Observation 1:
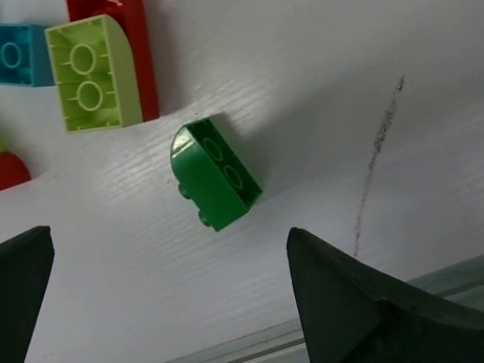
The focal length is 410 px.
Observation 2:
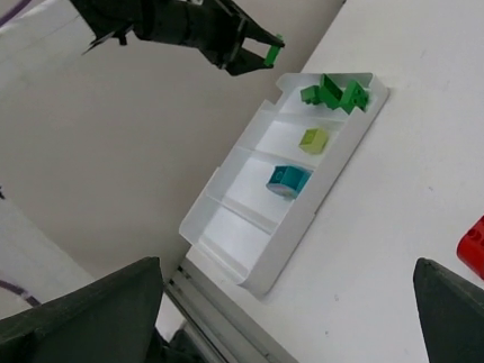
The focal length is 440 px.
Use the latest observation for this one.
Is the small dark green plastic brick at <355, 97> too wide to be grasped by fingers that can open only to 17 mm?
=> yep
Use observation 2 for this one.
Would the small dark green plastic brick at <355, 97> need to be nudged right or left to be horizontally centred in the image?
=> left
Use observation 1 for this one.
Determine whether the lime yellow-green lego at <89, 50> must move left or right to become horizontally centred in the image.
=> right
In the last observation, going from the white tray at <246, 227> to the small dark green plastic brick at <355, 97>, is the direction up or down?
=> up
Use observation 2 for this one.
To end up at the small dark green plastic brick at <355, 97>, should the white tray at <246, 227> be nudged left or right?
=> right
